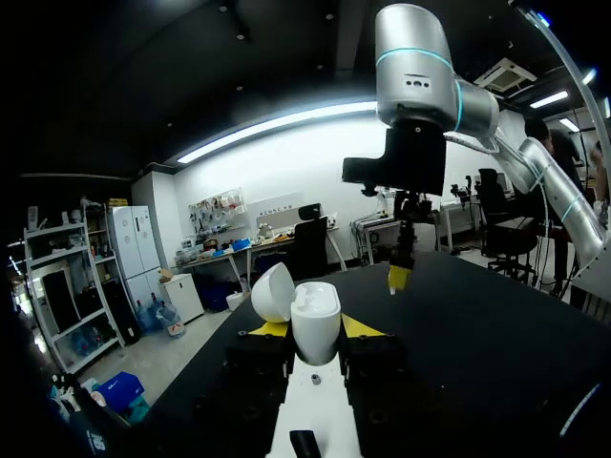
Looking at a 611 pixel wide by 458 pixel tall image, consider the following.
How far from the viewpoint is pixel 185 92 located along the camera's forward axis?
6.153 feet

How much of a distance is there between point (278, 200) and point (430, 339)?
3.097 meters

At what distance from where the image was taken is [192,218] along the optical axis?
3.219 metres

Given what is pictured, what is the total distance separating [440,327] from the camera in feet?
0.859

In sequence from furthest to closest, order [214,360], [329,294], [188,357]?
[188,357] → [214,360] → [329,294]

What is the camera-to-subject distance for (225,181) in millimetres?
3146

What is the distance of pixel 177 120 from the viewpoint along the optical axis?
2411mm

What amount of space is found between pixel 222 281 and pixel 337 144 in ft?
9.535

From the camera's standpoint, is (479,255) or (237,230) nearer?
(479,255)

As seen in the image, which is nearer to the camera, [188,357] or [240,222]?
[188,357]

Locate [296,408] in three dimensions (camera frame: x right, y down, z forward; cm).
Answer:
(-2.7, 19.5, 17.1)

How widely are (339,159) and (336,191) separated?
52.3cm

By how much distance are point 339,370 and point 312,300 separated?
0.639 feet

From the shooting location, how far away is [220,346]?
341 mm

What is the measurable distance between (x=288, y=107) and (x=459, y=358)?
3.197 m

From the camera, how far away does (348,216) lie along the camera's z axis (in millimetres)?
3076

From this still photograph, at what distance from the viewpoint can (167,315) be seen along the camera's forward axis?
5.578 feet

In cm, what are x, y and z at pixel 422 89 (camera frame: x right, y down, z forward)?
(9.8, -14.4, 13.2)

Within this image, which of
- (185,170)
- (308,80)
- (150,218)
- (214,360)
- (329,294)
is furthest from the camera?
(185,170)

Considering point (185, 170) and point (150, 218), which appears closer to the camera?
point (150, 218)

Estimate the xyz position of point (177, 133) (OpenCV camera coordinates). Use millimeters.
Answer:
(-2533, -1908, 2531)

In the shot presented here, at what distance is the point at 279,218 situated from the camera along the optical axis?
3.148 meters

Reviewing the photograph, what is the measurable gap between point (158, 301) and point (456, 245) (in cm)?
460.3
